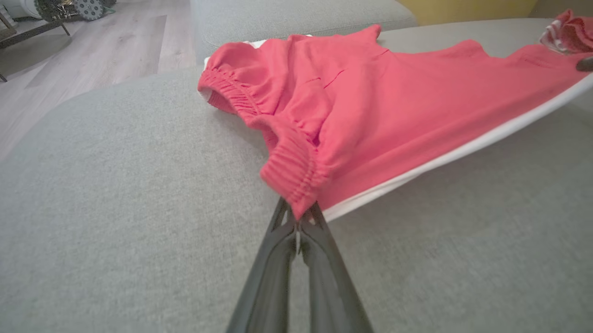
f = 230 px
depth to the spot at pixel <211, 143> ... 8.0 inches.
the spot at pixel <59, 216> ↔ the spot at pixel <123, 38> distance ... 74.2 inches.
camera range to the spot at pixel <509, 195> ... 6.2 inches.
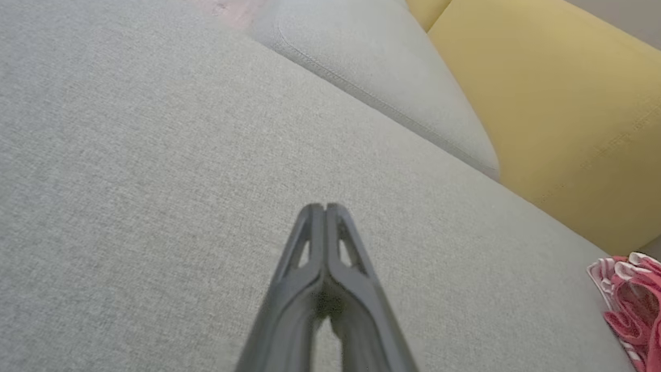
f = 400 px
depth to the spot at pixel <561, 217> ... 31.2 inches.
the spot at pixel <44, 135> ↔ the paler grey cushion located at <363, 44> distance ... 25.4 inches.
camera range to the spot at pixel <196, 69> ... 13.3 inches.
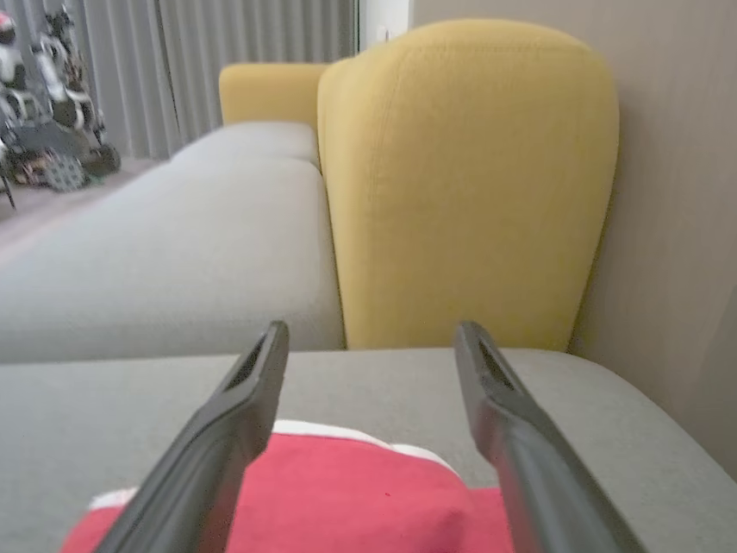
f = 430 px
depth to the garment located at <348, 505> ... 6.8 inches.
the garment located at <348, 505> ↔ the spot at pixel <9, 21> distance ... 151.9 inches.
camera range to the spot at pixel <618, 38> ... 19.7 inches.
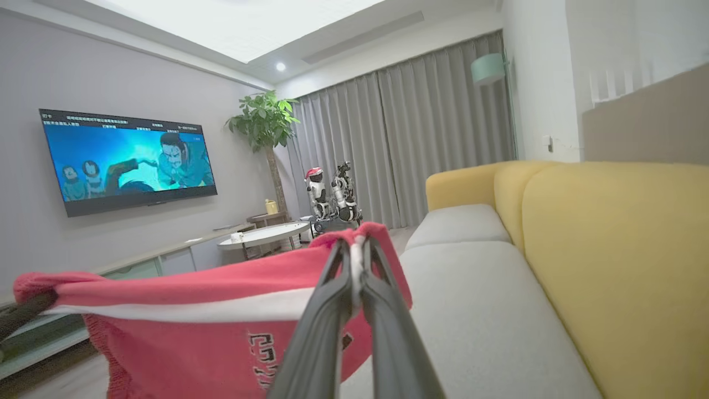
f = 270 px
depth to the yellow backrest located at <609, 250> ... 18.1 inches.
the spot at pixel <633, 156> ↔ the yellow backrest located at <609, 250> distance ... 29.1 inches.
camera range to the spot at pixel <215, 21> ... 87.3 inches.
